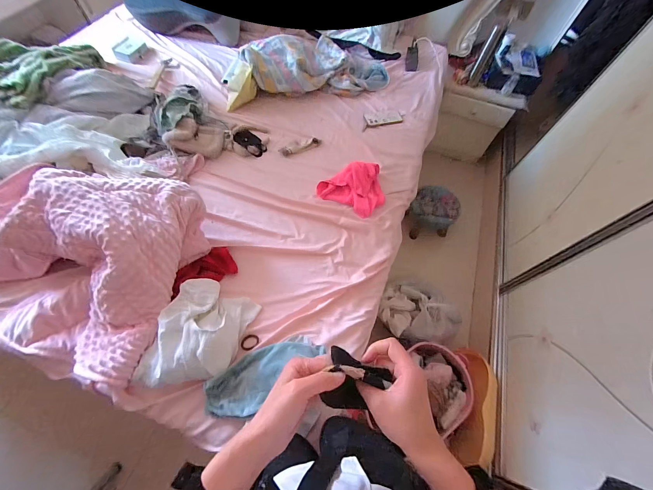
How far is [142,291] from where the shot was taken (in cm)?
62.6

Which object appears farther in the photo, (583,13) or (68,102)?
(583,13)

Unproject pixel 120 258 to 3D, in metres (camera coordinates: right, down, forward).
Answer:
(-0.469, 0.031, 0.627)

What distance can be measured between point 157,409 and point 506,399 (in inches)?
44.25

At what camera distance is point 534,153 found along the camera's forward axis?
135.2 cm

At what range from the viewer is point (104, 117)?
1.020 metres

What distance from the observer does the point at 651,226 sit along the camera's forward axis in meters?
0.718

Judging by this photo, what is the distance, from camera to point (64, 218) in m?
0.638

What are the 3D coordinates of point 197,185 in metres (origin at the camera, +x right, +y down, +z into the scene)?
(-0.461, -0.214, 0.981)

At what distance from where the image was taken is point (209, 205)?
3.097 feet

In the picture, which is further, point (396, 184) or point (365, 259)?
point (396, 184)

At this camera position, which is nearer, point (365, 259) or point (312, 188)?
point (365, 259)

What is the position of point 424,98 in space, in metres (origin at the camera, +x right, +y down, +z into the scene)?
(0.479, -0.712, 1.341)

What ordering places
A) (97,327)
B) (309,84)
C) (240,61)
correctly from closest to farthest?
1. (97,327)
2. (240,61)
3. (309,84)

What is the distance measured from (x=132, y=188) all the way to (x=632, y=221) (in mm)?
1390

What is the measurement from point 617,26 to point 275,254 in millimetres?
1703

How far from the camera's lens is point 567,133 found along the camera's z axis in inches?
44.44

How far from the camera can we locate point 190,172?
3.268ft

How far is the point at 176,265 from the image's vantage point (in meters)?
0.713

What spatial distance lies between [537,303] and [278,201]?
1033 mm

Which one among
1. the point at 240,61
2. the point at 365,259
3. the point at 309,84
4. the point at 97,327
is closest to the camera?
the point at 97,327

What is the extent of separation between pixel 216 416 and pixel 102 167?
0.873m

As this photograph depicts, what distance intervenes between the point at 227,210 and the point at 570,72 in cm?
178.6
